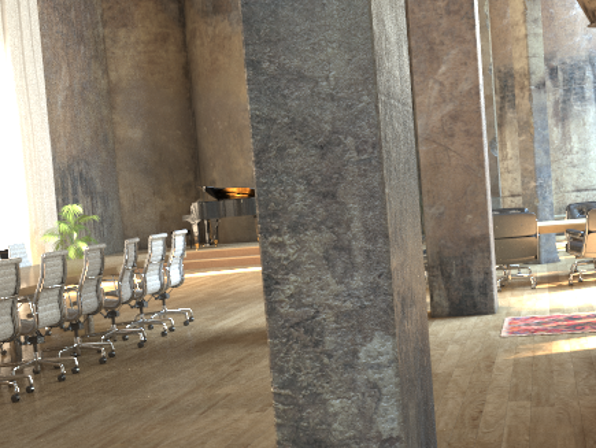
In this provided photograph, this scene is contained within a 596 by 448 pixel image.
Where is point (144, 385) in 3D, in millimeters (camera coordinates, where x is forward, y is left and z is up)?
(8808, 1135, -1196)

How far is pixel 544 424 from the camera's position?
20.9ft

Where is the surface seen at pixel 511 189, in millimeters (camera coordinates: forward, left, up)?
(24987, -4369, 685)

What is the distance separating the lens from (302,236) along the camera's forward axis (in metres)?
4.11

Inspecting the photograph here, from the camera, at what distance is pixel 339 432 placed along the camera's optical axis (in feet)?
13.5

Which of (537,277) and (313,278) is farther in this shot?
(537,277)

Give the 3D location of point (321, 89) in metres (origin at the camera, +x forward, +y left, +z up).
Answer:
(4.08, -0.08, 0.45)

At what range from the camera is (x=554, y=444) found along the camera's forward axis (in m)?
5.87

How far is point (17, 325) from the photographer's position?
8903 millimetres

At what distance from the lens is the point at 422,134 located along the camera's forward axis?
460 inches

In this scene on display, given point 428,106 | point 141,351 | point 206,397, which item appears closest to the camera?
point 206,397

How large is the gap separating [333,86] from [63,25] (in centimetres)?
2107

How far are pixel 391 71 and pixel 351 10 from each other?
476mm

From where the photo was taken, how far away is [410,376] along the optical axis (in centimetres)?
438

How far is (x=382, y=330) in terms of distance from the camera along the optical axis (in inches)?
160

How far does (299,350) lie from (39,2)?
20186 millimetres

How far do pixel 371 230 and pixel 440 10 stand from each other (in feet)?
25.9

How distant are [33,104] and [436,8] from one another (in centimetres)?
1211

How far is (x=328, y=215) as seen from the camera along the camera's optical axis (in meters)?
4.09

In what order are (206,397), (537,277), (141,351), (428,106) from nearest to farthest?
(206,397) → (141,351) → (428,106) → (537,277)

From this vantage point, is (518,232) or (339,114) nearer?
(339,114)

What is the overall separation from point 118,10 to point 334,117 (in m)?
23.4

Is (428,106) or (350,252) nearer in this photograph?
(350,252)
